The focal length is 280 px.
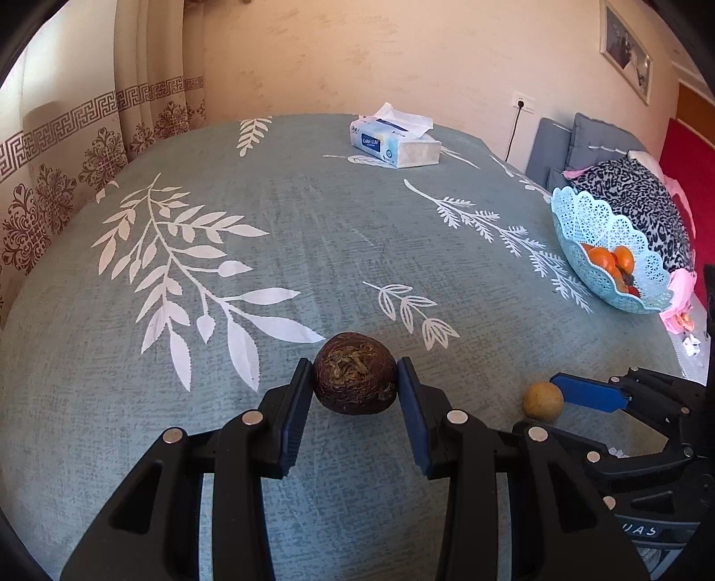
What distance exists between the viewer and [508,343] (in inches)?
6.89

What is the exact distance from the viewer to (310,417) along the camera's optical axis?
5.21 inches

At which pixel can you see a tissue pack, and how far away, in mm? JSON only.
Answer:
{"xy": [396, 144], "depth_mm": 335}

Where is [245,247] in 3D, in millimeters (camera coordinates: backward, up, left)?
(-220, 41, 92)

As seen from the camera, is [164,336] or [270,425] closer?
[270,425]

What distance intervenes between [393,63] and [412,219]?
1.05 metres

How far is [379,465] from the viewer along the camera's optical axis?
0.381 ft

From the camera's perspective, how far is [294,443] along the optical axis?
0.260 ft

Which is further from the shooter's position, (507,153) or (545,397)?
(507,153)

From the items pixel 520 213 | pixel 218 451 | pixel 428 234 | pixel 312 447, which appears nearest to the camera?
pixel 218 451

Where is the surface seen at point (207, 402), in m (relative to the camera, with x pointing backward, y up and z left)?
(-0.129, -0.059, 0.081)

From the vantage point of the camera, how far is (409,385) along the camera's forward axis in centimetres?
9.9

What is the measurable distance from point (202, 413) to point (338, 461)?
0.253 ft

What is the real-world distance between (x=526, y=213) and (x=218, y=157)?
0.47 metres

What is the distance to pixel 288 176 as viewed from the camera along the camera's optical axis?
1.029 feet

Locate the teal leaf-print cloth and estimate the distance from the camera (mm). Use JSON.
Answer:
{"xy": [268, 250], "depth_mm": 220}

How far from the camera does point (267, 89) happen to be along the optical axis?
81.9cm

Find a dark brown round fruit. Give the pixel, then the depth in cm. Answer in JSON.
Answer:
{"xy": [355, 373], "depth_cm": 10.7}

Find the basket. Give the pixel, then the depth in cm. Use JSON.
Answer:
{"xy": [577, 219], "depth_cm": 28.7}

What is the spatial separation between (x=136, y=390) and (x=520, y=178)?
614 millimetres

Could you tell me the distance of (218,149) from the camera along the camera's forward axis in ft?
1.24

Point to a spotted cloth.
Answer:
(635,192)
